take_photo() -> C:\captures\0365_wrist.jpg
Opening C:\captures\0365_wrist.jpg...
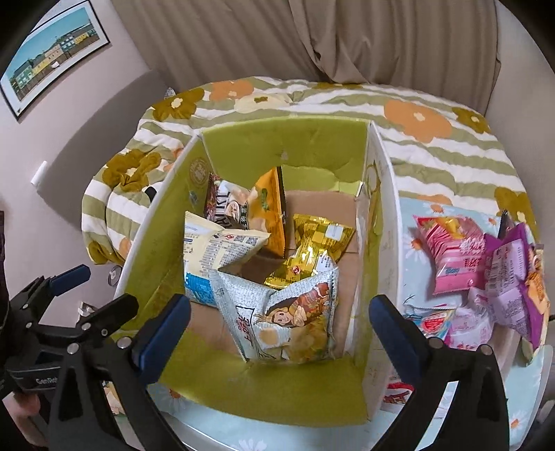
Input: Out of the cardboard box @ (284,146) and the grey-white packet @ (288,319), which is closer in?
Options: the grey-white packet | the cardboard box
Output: the grey-white packet
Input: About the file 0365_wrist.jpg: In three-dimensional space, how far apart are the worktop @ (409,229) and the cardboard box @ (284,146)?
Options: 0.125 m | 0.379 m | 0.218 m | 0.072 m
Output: 0.218 m
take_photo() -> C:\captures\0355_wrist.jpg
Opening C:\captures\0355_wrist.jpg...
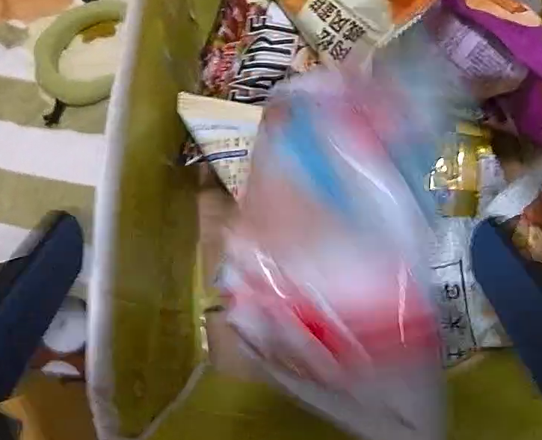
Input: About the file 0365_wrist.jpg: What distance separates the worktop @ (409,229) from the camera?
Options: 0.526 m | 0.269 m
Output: 0.269 m
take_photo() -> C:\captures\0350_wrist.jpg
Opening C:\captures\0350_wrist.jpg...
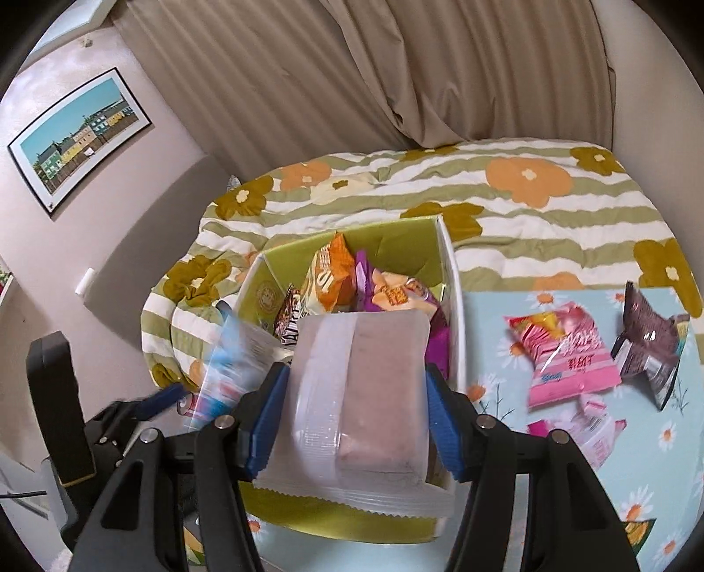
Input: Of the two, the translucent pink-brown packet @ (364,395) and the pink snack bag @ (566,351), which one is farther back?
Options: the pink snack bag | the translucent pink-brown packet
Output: the pink snack bag
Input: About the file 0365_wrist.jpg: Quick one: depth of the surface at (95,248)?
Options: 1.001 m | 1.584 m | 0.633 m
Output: 0.633 m
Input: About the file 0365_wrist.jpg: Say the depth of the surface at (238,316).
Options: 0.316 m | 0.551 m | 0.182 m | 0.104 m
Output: 0.182 m
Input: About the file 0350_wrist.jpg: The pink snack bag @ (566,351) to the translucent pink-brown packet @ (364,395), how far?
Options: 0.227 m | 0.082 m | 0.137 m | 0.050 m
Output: 0.227 m
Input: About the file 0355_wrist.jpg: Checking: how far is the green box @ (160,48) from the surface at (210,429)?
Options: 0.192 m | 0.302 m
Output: 0.192 m
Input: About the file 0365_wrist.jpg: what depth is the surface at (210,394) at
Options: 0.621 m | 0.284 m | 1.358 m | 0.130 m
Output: 0.130 m
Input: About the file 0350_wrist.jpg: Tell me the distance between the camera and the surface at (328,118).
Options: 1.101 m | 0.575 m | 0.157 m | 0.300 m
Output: 1.101 m
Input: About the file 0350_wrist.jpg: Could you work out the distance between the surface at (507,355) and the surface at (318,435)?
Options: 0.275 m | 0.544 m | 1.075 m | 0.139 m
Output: 0.275 m
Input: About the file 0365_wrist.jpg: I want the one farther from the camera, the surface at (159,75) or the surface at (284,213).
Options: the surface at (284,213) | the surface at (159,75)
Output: the surface at (159,75)
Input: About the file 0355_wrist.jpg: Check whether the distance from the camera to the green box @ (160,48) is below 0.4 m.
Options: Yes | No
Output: Yes
